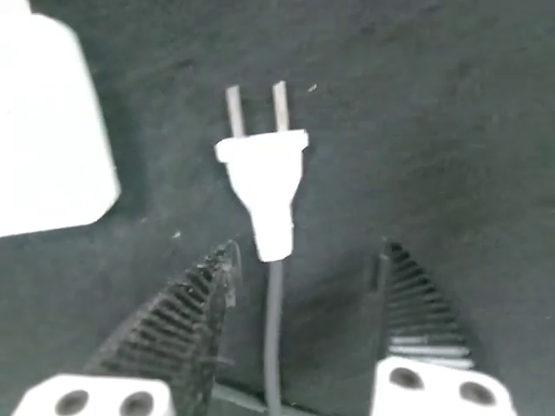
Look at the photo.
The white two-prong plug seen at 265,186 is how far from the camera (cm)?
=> About 11.8 cm.
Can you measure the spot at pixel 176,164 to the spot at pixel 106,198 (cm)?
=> About 2.2 cm.
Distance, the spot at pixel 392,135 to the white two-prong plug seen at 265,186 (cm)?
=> About 4.4 cm.
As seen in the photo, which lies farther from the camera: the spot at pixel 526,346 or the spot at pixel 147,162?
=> The spot at pixel 526,346.
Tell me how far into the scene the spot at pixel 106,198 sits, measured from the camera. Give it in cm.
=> About 10.7 cm.
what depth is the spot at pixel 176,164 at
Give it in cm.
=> About 11.9 cm.
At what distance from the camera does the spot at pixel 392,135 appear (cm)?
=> About 12.5 cm.
